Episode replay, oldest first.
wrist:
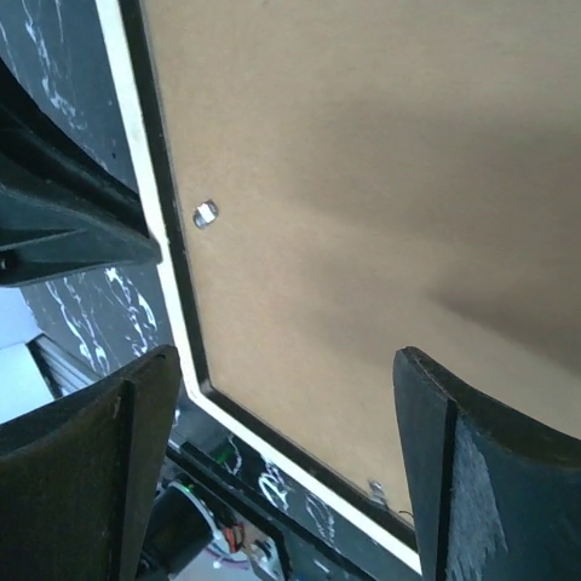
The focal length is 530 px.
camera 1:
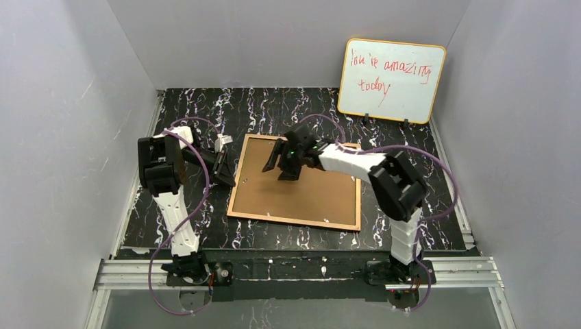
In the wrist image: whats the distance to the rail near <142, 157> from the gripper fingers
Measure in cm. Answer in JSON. {"value_cm": 12.6}
